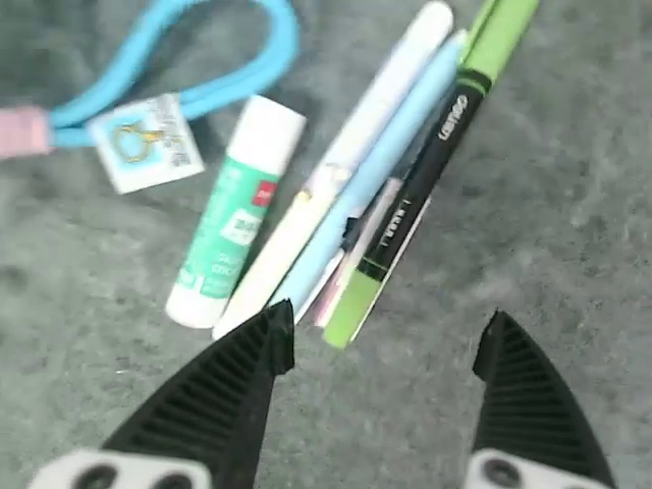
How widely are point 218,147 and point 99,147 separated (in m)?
0.041

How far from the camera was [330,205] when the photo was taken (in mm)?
173

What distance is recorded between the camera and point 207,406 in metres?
0.090

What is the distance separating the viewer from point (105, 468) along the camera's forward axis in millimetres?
71

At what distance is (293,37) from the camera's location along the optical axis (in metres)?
0.162

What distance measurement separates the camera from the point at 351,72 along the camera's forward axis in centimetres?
17.1

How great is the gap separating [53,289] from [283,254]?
9.3cm

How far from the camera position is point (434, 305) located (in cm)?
18.6

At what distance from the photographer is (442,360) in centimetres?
19.0

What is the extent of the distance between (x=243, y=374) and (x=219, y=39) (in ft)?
0.410

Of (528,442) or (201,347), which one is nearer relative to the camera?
(528,442)

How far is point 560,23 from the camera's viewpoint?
172 mm

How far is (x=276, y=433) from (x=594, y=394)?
0.445 ft

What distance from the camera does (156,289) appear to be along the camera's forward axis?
182mm

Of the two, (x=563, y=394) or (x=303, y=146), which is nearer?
(x=563, y=394)

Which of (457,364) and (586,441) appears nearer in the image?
(586,441)

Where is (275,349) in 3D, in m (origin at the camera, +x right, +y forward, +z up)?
(-0.015, 0.117, -0.027)

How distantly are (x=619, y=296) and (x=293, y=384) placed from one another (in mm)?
138

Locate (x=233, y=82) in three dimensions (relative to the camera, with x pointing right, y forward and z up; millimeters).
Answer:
(-37, 166, 59)

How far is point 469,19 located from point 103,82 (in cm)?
13.4

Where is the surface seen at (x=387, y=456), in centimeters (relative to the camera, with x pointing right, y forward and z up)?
(2.2, 19.7, -9.1)
